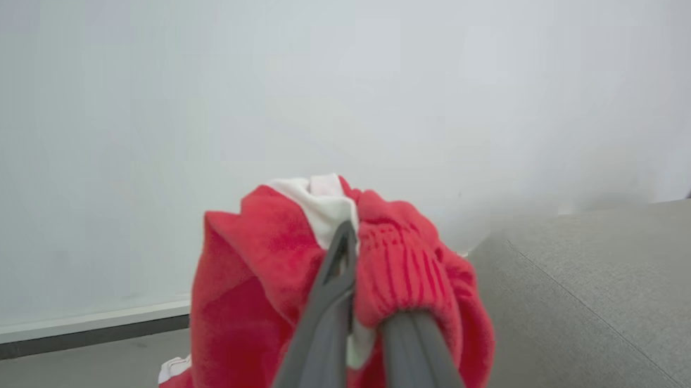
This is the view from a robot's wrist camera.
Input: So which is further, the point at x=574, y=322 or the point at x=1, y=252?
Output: point at x=1, y=252
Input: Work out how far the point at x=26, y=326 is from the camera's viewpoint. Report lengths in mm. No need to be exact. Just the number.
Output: 547
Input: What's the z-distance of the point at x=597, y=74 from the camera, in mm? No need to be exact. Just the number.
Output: 771
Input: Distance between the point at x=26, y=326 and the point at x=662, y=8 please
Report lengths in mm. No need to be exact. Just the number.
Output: 1425
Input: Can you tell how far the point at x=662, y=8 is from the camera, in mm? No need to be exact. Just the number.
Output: 743
